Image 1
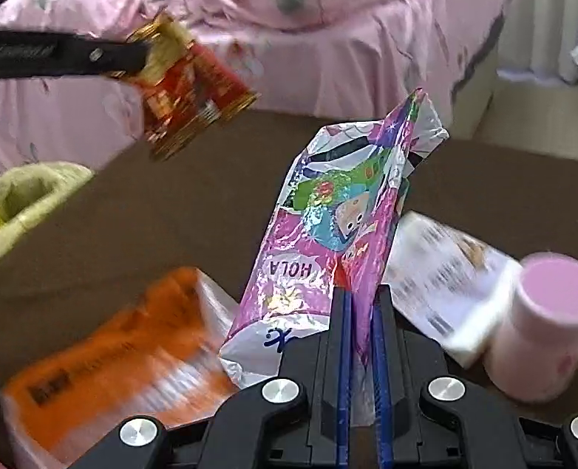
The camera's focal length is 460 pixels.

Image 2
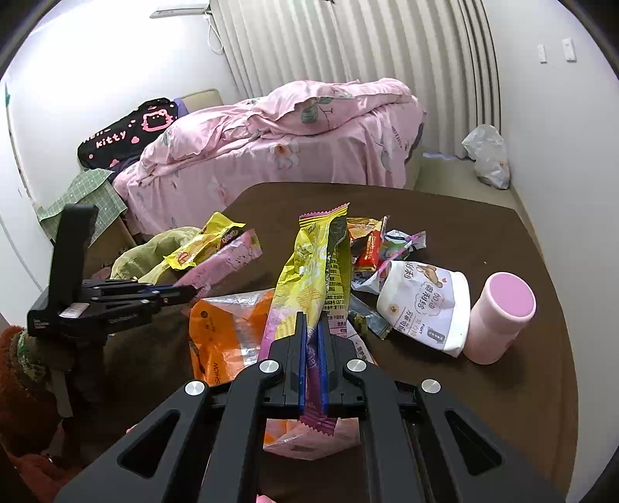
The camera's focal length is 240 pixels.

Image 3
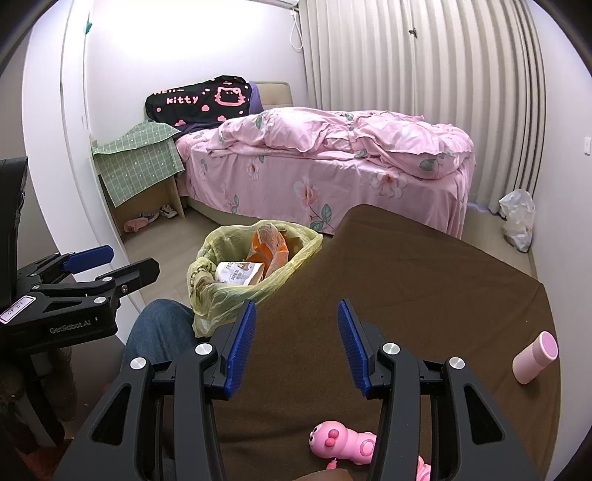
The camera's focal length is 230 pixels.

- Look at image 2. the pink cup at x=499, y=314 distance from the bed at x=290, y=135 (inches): 21.6
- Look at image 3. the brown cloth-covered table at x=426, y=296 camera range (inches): 12.1
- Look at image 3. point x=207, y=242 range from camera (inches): 17.9
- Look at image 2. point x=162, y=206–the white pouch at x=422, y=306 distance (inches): 48.2
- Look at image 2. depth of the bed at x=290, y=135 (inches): 20.5
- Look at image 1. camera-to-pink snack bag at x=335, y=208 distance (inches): 6.0
